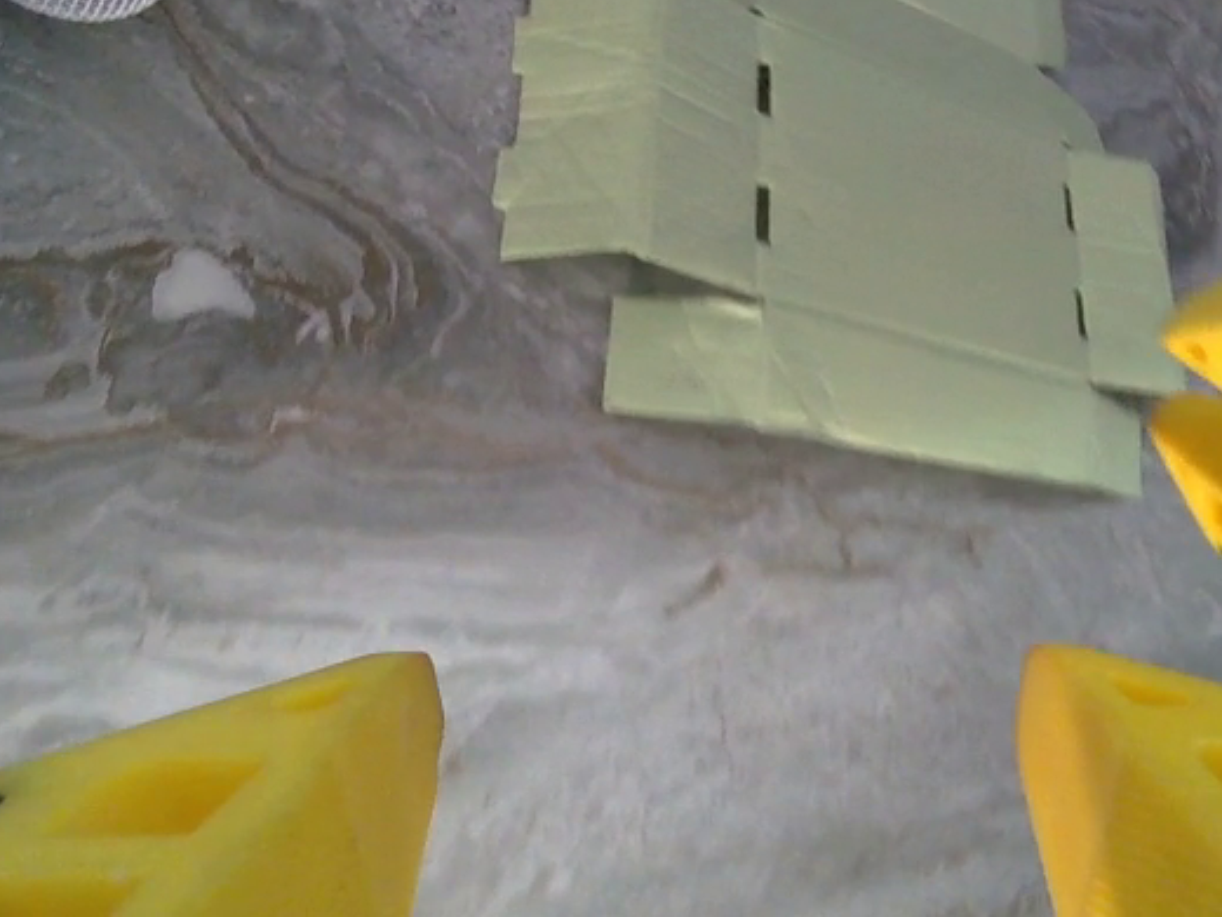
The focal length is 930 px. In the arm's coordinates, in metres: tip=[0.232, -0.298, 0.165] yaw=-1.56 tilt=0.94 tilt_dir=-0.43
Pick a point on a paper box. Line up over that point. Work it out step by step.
Paper box: at (889, 236)
Where the gripper would land: (402, 709)
Error right in the picture ≈ 0.133 m
Error up in the picture ≈ 0.147 m
Picture right, in the arm's axes = (cos(yaw), sin(yaw)) = (cos(-1.56), sin(-1.56)) = (0.011, -1.000)
Picture up, in the arm's axes = (-sin(yaw), cos(yaw)) = (1.000, 0.011)
Move = error right × picture right + error up × picture up = 0.133 × (0.011, -1.000) + 0.147 × (1.000, 0.011) = (0.148, -0.131) m
Goal = tip + move = (0.232, -0.298) + (0.148, -0.131) = (0.380, -0.429) m
Length of the move = √(0.148² + (-0.131)²) = 0.198 m
Lined up already (within 0.02 m)? 0.198 ≥ 0.02, so no
